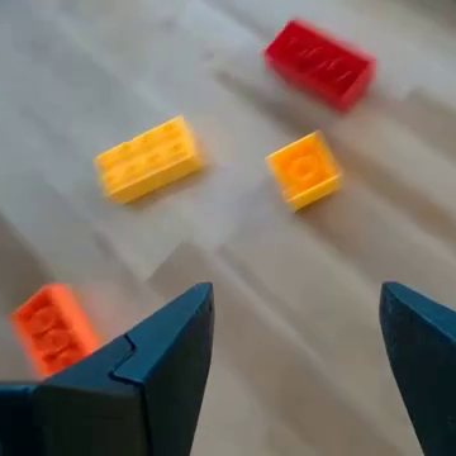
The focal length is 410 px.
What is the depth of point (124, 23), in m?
0.324
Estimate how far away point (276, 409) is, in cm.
22.7
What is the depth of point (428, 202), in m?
0.240
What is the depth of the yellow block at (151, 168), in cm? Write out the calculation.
Physical span ≈ 3.7 cm
Endpoints: (136, 137), (161, 188)
Apparent span = √((161 − 136)² + (188 − 137)²) = 57 px
Distance = focal length × physical span / apparent span = 410 × 3.7 / 57 = 26.6 cm
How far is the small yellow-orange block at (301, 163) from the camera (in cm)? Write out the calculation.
Physical span ≈ 3.6 cm
Endpoints: (291, 144), (320, 199)
Apparent span = √((320 − 291)² + (199 − 144)²) = 62 px
Distance = focal length × physical span / apparent span = 410 × 3.6 / 62 = 23.8 cm
